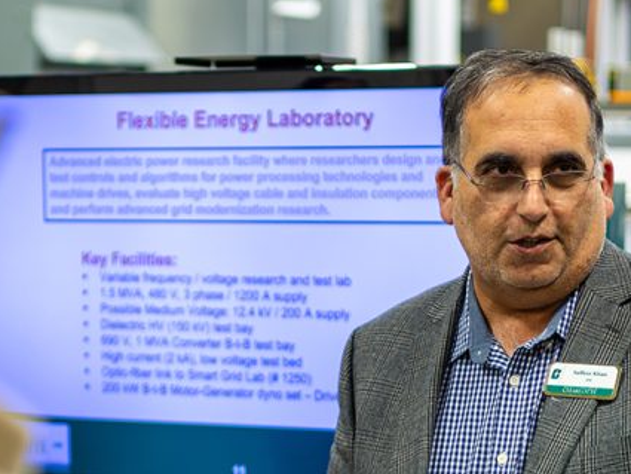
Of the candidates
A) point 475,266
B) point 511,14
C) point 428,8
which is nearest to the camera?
point 475,266

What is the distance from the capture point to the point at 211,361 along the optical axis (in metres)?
2.76

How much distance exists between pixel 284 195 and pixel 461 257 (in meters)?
0.27

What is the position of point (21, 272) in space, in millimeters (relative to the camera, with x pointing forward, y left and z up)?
(2846, 443, -54)

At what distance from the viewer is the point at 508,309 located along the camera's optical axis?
2.54m

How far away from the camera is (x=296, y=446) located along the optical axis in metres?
2.75

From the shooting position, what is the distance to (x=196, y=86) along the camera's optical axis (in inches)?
108

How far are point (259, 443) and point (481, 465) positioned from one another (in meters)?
0.43

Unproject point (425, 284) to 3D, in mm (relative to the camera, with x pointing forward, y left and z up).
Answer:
(2682, -154, -67)

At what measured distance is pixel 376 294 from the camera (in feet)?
8.84

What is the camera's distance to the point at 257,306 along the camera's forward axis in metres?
2.73

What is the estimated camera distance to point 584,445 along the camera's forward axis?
93.6 inches

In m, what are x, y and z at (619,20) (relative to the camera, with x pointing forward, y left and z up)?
(13.29, -2.11, 1.50)

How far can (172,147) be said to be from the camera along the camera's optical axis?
9.06 feet

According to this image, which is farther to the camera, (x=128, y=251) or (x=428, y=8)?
(x=428, y=8)

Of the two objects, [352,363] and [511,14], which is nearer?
[352,363]

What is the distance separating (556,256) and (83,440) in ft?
2.62

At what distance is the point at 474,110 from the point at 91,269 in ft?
2.15

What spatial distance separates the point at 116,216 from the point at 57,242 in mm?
107

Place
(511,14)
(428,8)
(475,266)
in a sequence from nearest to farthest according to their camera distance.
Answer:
(475,266) < (428,8) < (511,14)

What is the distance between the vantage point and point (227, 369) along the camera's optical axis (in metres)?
2.76

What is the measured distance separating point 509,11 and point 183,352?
1406cm
